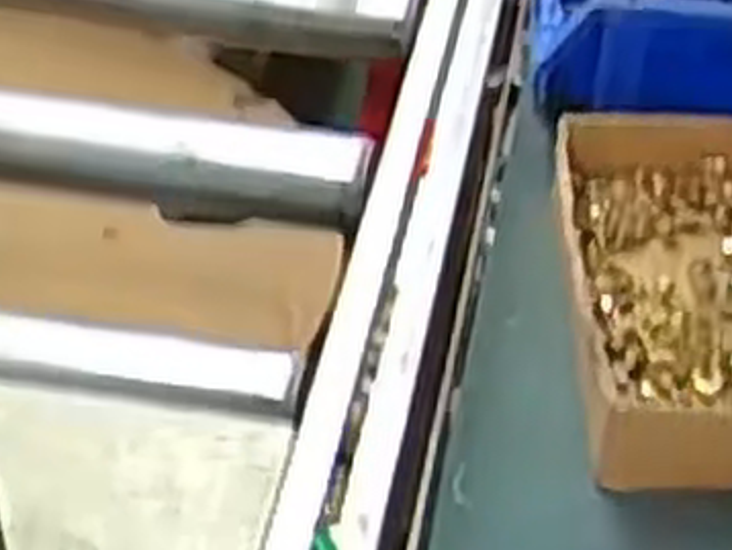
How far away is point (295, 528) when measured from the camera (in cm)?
59.1

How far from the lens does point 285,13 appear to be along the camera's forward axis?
0.878m

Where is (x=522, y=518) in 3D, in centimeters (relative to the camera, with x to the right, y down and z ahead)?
(5.6, 8.6, 56.5)

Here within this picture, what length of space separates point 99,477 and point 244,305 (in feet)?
1.157

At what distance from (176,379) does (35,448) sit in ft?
0.242

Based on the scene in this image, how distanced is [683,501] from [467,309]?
128 mm

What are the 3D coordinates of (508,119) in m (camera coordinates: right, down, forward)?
(0.067, -0.074, 0.744)

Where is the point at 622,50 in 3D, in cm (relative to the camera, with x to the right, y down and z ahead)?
(11.6, -10.2, 70.4)

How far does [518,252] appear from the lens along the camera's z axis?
0.678 m

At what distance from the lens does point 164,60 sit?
1046 millimetres

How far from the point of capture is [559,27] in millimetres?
733

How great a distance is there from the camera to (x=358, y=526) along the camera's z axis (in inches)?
23.32

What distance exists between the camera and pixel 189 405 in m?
0.644

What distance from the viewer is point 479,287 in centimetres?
65.3

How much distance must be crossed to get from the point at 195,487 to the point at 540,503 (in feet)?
0.425

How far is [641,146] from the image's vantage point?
0.692 metres

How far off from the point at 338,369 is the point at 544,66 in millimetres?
183

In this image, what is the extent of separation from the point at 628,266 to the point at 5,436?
0.255 m
